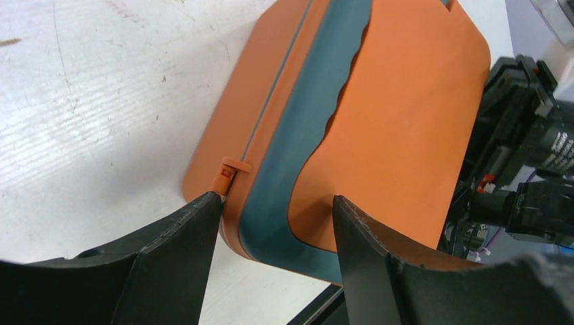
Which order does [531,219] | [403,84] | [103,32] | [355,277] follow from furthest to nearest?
1. [531,219]
2. [103,32]
3. [403,84]
4. [355,277]

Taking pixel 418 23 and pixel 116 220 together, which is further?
pixel 116 220

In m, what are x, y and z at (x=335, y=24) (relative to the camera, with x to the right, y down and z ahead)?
(0.026, -0.073, 0.150)

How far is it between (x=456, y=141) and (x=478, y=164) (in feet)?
0.17

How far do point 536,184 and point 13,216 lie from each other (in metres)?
0.58

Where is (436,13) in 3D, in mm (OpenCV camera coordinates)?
(100, -101, 192)

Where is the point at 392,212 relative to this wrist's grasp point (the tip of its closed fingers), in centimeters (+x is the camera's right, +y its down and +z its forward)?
(7.1, 1.2, 3.1)

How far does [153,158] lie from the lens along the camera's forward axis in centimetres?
25.1

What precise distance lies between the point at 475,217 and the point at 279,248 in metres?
0.47

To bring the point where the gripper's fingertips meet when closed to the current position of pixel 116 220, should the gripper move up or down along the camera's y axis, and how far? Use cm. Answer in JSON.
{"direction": "down", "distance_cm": 2.8}

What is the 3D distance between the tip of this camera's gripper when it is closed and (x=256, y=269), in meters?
0.18

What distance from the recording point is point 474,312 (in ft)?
0.14

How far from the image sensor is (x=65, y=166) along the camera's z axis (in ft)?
0.72

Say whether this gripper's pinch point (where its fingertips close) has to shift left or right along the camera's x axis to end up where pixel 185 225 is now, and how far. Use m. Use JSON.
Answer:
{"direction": "left", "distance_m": 0.029}

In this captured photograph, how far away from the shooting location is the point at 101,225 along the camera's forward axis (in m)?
0.23

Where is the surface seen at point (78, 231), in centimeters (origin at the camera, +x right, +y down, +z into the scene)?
(-16.2, 5.1, 22.6)

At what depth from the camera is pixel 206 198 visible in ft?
0.44

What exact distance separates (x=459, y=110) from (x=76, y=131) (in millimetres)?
289

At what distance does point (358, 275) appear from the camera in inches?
3.76

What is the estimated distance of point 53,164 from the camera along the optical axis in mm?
216

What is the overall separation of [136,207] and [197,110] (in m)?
0.10

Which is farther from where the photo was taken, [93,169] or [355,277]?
[93,169]

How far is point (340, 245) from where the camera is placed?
0.12 metres

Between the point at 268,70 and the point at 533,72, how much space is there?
0.19 metres

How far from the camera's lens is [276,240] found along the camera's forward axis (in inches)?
5.50

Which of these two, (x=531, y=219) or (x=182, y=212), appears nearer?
(x=182, y=212)

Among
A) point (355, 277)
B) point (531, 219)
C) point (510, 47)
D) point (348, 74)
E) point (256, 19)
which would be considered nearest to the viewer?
point (355, 277)
